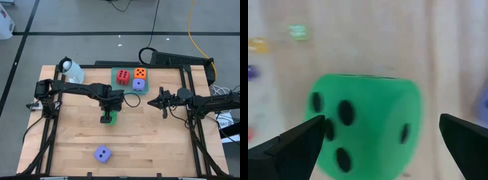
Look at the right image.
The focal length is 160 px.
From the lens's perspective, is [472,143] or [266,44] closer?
[472,143]

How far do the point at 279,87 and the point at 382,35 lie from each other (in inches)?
4.96

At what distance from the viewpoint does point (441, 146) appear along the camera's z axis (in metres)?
0.222

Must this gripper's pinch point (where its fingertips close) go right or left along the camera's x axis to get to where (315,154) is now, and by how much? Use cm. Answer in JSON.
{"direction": "left", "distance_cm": 4.0}

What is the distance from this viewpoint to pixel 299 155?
2.95 inches

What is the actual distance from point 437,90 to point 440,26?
7.9cm

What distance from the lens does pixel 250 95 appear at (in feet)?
0.539

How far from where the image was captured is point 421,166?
0.719 ft

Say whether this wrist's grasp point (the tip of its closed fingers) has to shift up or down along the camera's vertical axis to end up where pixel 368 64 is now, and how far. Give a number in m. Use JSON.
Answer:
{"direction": "up", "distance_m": 0.049}

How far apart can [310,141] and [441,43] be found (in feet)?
0.620

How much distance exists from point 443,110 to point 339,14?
0.176 m

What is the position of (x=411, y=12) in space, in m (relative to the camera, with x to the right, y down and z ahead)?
(0.051, -0.091, 0.190)

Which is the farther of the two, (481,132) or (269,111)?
(269,111)

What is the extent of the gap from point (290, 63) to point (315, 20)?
5.3 centimetres

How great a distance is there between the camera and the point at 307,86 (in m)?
0.176

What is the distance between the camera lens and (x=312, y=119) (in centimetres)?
9.7

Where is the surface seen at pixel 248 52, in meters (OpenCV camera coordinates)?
(-0.119, -0.038, 0.159)

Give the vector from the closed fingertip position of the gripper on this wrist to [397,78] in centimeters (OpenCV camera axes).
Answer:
(2.6, -3.4, 8.7)

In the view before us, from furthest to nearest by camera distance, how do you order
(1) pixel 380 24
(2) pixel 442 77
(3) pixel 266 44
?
(2) pixel 442 77 > (1) pixel 380 24 > (3) pixel 266 44

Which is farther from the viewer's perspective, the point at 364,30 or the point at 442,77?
the point at 442,77

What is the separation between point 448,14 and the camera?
19.9 cm

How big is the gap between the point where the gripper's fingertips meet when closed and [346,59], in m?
0.096

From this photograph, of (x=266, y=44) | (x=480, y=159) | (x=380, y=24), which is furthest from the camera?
(x=380, y=24)

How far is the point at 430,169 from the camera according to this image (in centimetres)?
22.3

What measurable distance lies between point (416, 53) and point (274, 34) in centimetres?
15.7

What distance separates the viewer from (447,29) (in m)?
0.201

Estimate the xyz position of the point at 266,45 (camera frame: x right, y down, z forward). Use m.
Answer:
(-0.103, -0.045, 0.162)
